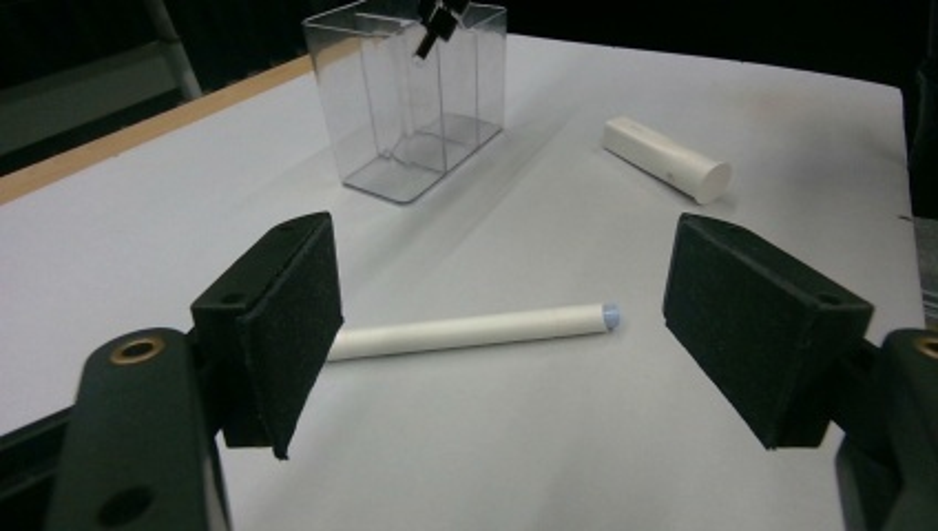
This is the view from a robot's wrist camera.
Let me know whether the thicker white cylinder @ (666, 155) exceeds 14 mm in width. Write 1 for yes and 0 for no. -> 1
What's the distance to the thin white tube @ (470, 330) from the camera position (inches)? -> approximately 8.2 in
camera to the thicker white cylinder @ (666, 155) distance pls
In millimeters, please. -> approximately 294 mm
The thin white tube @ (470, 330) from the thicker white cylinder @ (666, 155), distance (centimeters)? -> approximately 17.7 cm
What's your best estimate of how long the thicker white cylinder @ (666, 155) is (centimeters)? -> approximately 8.7 cm
